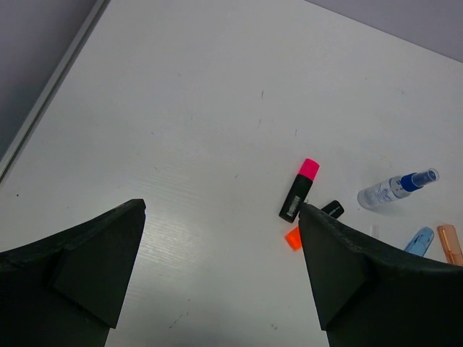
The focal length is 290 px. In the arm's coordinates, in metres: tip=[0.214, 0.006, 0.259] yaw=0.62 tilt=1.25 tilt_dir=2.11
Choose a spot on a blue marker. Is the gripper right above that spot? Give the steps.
Blue marker: pixel (422, 240)
Spot straight below the gripper: (185, 253)
Gap right in the image ≈ 0.368 m
Gap up in the image ≈ 0.026 m
Image right, in the arm's axes = (cos(yaw), sin(yaw)) = (cos(0.62), sin(0.62)) = (0.814, 0.581)
Image up, in the arm's axes = (-sin(yaw), cos(yaw)) = (-0.581, 0.814)
Move = gap right × image right + gap up × image up = 0.368 × (0.814, 0.581) + 0.026 × (-0.581, 0.814) = (0.284, 0.235) m
Target = tip + move = (0.214, 0.006) + (0.284, 0.235) = (0.498, 0.241) m
Distance to move = √(0.284² + 0.235²) = 0.369 m
Lined up (within 0.02 m)? 0.369 ≥ 0.02, so no
